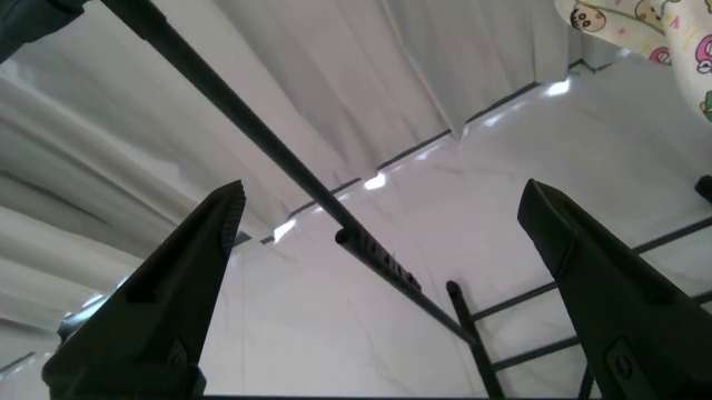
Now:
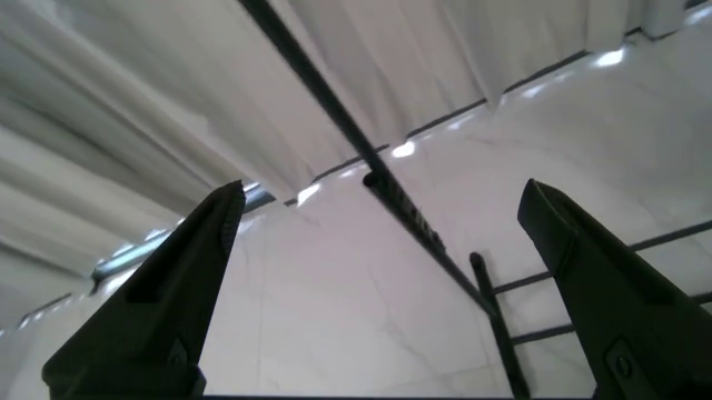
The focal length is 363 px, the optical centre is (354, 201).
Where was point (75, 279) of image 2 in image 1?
[39, 337]
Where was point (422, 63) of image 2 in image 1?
[386, 100]
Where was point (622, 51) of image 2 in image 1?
[568, 81]
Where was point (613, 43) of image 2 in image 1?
[560, 75]
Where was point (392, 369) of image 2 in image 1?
out of view
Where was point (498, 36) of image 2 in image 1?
[456, 72]
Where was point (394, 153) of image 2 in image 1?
[366, 186]
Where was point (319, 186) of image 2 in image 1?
[295, 222]
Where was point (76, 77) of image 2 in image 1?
[39, 132]
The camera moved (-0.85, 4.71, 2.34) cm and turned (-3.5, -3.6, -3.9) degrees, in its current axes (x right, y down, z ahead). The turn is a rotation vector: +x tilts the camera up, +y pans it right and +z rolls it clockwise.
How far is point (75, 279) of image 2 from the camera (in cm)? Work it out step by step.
Same point in image 1: (39, 337)
Lens distortion: small
Corrected for the turn = (39, 337) rotated by (3.5, 3.6, 3.9) degrees = (75, 287)
Parallax in y = 287 - 279 = 8 px, too small to triangulate
Estimated depth ≈ 198.2 cm
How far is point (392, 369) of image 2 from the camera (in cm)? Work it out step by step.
Same point in image 1: out of view, so can't triangulate
Estimated depth ≈ 108.5 cm
